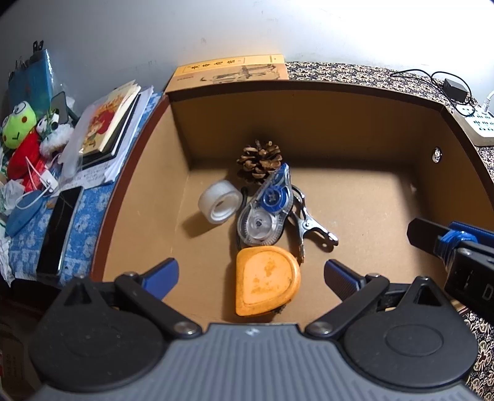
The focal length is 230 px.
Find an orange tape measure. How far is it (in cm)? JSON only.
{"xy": [266, 280], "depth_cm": 18.7}
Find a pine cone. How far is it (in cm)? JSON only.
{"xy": [260, 160], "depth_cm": 24.4}
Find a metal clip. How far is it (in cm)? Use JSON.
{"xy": [312, 226], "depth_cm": 21.9}
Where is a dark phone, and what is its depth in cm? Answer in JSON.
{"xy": [58, 234], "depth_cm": 26.9}
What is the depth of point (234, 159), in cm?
28.9
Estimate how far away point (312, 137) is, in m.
0.253
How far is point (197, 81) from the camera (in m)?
0.405
